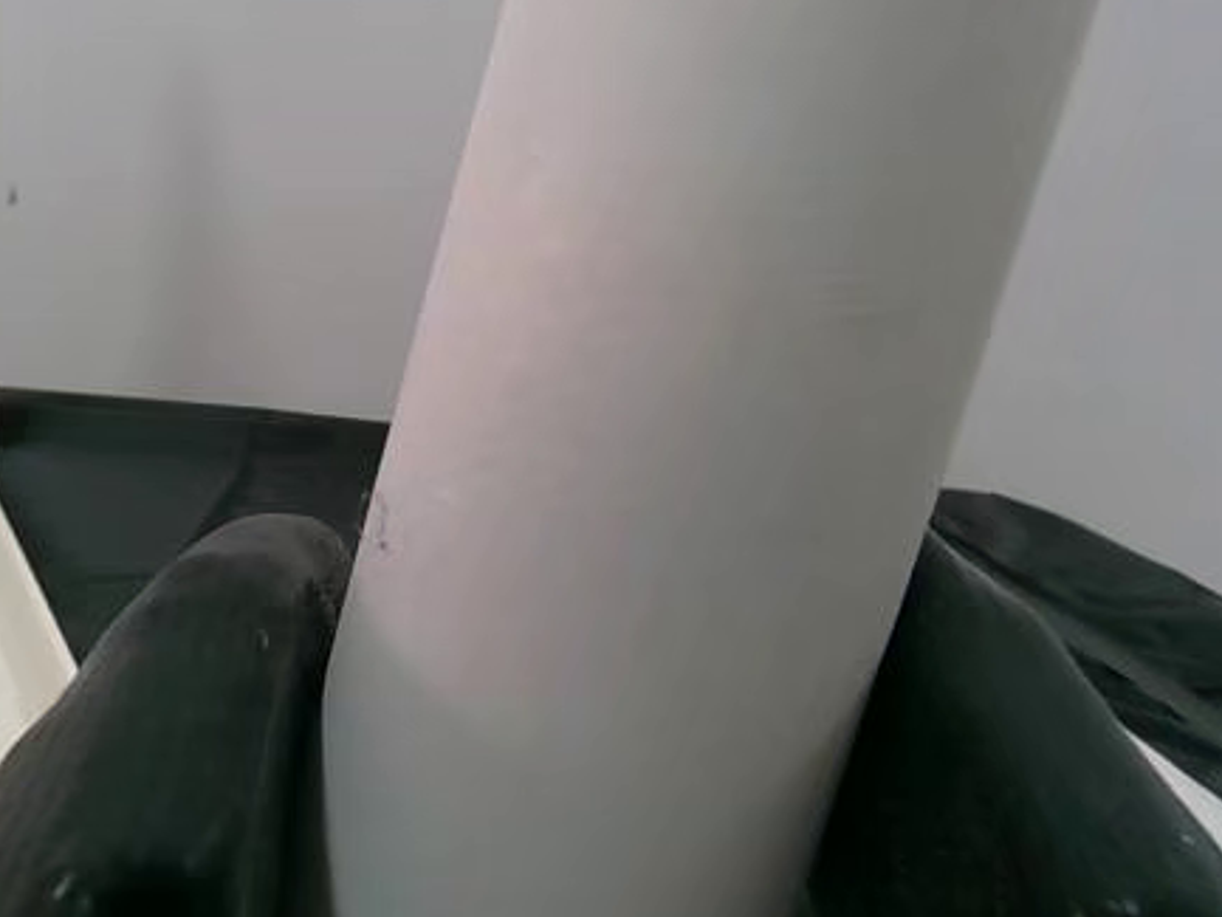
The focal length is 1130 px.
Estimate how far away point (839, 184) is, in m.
0.061
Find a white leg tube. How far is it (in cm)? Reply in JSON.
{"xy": [797, 18], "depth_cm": 6.0}
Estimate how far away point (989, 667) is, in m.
0.067
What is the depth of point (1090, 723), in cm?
6.3
